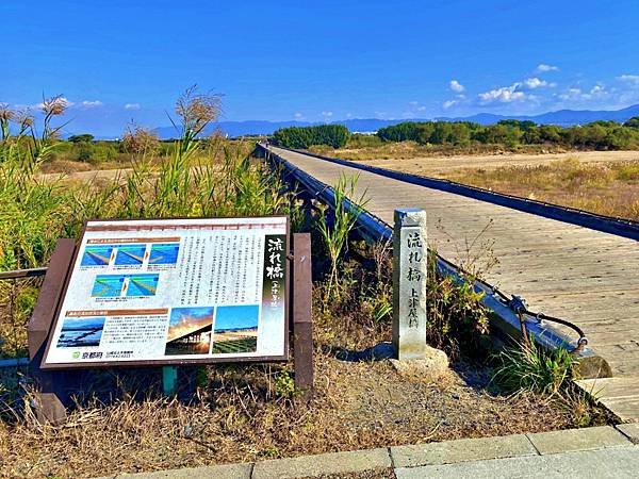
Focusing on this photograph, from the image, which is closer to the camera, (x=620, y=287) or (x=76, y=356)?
(x=76, y=356)

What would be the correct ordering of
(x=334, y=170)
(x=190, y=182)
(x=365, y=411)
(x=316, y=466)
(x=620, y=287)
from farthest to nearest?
(x=334, y=170)
(x=190, y=182)
(x=620, y=287)
(x=365, y=411)
(x=316, y=466)

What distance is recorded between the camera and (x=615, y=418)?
267 centimetres

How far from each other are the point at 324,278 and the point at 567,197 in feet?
35.7

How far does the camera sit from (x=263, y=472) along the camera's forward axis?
95.5 inches

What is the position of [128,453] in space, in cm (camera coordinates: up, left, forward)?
(-103, 91, 268)

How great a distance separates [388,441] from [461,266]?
7.81 ft

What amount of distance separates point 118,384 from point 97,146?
798 centimetres

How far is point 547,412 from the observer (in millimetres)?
2834

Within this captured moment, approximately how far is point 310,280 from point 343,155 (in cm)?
4976

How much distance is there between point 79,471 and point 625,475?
234 centimetres

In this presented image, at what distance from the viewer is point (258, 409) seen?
9.84ft

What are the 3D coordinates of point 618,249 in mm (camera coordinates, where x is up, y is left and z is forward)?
(-107, -3158, 5930)

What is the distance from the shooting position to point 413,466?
2395mm

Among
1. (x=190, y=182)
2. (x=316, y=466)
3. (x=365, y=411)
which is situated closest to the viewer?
(x=316, y=466)

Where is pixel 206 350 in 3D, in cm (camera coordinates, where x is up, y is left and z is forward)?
(-53, 54, 268)

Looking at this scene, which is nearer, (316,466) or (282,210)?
(316,466)

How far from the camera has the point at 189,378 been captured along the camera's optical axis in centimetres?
344

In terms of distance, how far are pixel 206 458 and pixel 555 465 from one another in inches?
60.7

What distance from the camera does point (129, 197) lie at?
5.12m

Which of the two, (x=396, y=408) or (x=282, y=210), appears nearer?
(x=396, y=408)

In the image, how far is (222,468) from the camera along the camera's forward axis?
8.09 ft

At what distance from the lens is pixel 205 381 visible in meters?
3.28
